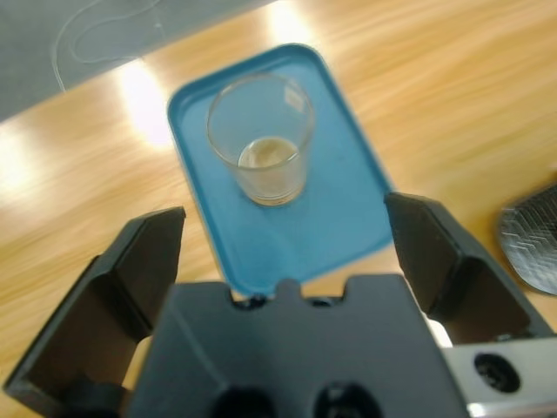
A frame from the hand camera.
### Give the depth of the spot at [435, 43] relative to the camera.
26.8 centimeters.

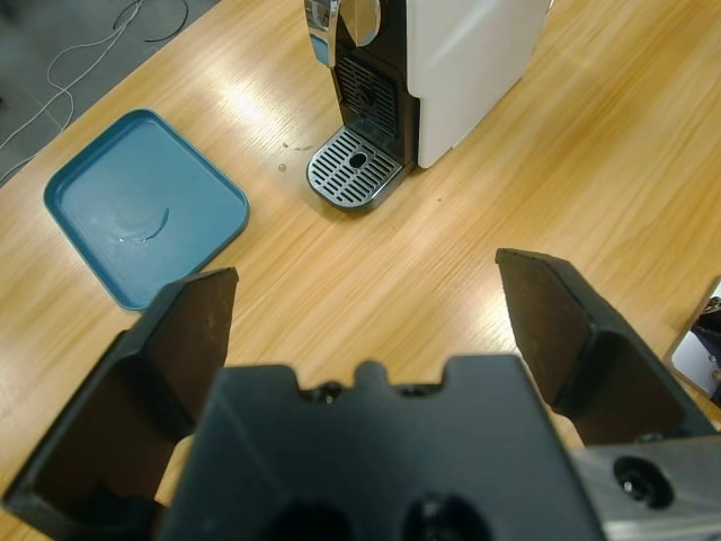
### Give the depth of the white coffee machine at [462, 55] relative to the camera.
25.7 centimeters.

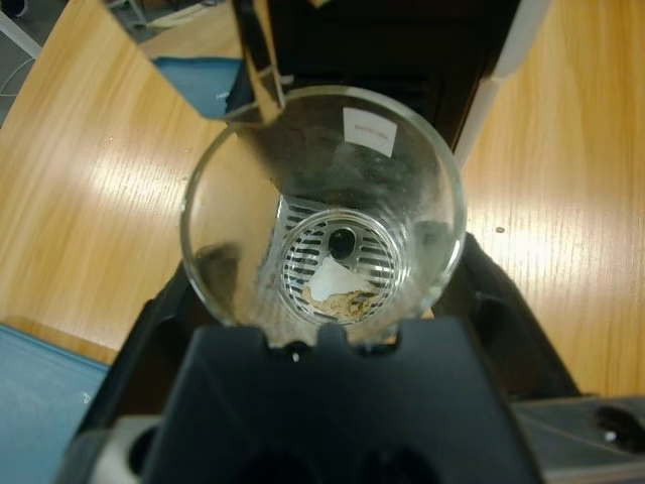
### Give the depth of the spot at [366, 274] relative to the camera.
15.3 centimeters.

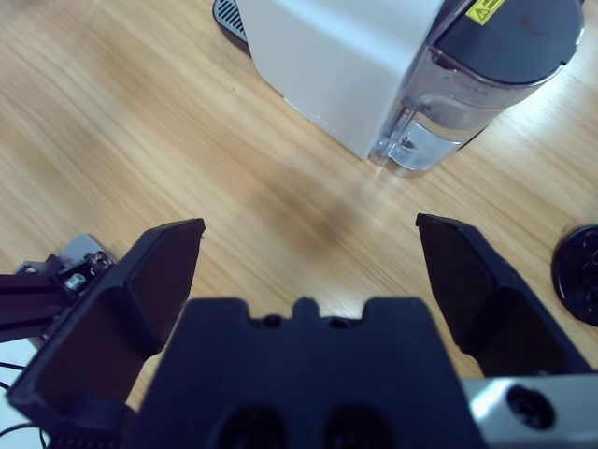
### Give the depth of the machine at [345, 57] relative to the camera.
20.7 centimeters.

